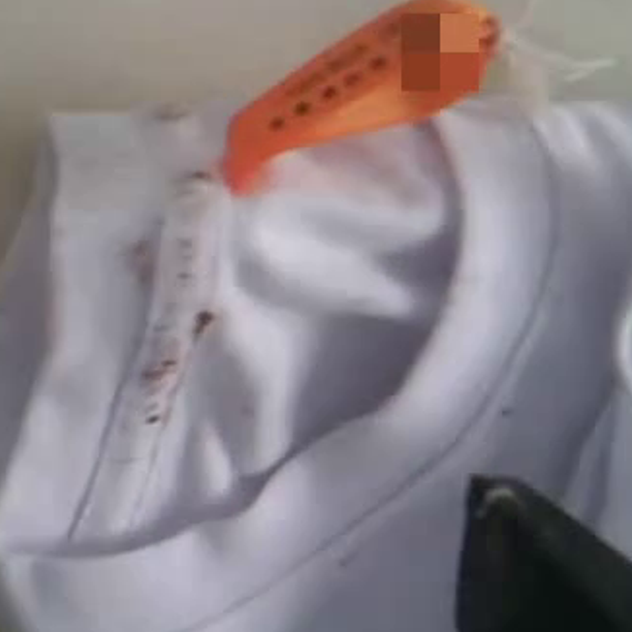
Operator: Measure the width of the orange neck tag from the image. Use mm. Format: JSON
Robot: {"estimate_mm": 15}
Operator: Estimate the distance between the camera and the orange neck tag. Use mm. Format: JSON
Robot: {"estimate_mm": 151}
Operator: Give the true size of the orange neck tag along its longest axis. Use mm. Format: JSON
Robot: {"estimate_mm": 49}
